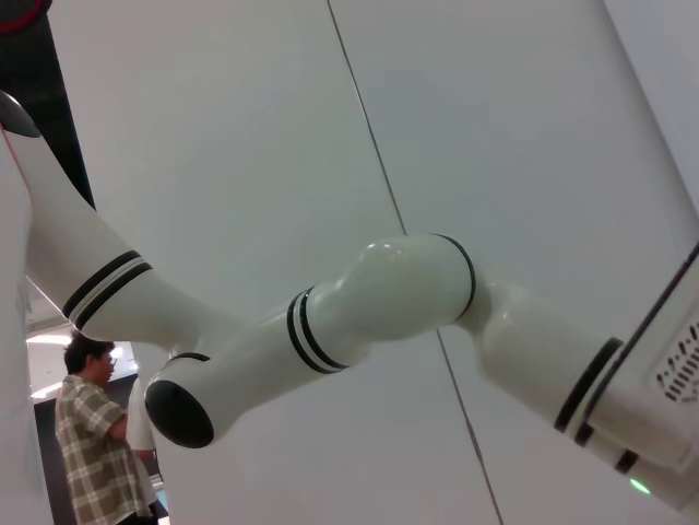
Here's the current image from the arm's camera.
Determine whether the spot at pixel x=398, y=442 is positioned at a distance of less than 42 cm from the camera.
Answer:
No.
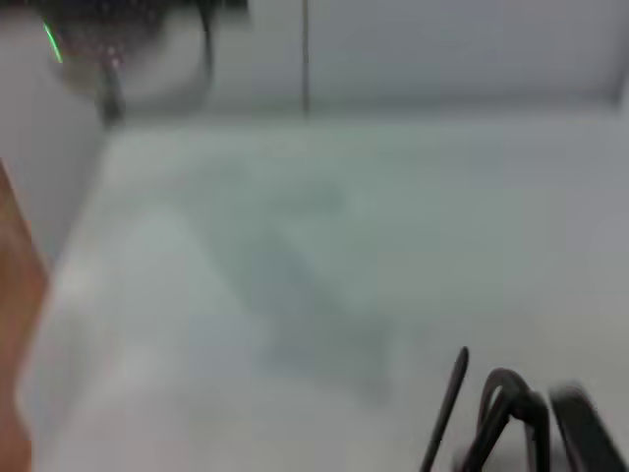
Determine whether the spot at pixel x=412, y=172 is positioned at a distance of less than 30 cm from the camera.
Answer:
No.
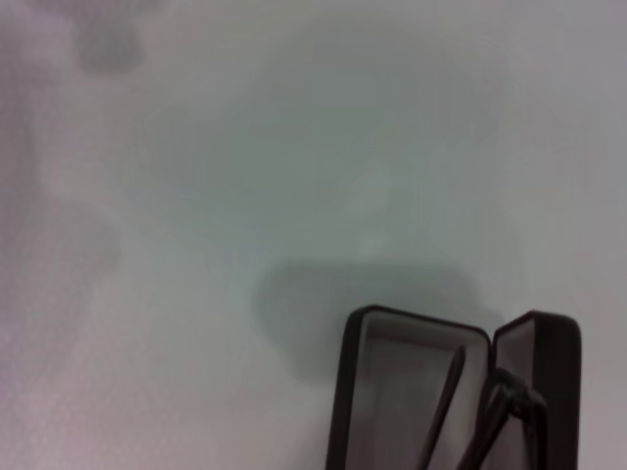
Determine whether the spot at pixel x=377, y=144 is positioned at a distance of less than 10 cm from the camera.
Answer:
No.
